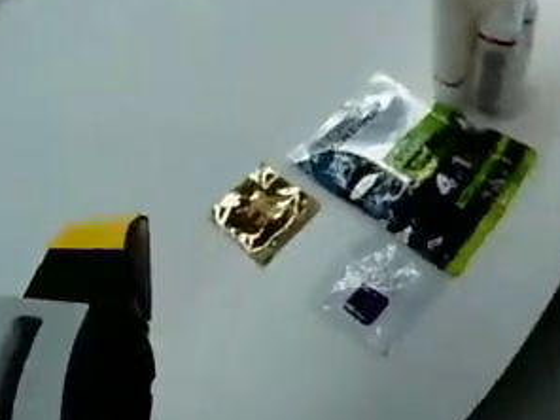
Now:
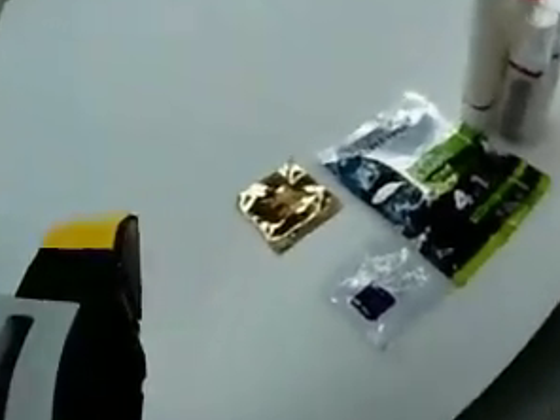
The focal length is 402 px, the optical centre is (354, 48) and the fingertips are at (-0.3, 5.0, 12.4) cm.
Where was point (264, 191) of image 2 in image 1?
[238, 200]
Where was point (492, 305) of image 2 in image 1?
[490, 294]
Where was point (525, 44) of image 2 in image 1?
[494, 13]
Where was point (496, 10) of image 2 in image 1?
out of view
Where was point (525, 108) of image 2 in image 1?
[500, 80]
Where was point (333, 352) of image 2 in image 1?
[331, 363]
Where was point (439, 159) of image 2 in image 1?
[416, 144]
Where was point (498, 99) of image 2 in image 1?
[471, 73]
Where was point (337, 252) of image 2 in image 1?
[322, 256]
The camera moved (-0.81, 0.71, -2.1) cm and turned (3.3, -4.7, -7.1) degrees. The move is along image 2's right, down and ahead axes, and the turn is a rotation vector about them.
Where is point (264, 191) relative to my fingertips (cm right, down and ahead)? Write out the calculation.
Same point in image 1: (238, 200)
Lens distortion: too large to triangulate
Estimated depth ~ 30.3 cm
Right of the camera ~ -7.3 cm
Down from the camera ~ 11.5 cm
Offset = (right, down, depth) - fingertips = (-7.3, 11.5, 30.3) - (-0.3, 5.0, 12.4) = (-7.0, 6.5, 17.9) cm
If I closed now, would that point be between the fingertips? no
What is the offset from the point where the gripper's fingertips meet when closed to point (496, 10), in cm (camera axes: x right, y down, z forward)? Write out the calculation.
Same point in image 1: out of view, so can't triangulate
Estimated depth ~ 26.3 cm
Right of the camera ~ 9.7 cm
Down from the camera ~ -2.6 cm
Offset = (right, down, depth) - fingertips = (9.7, -2.6, 26.3) - (-0.3, 5.0, 12.4) = (10.0, -7.6, 13.9) cm
If I closed now, would that point be between the fingertips? no
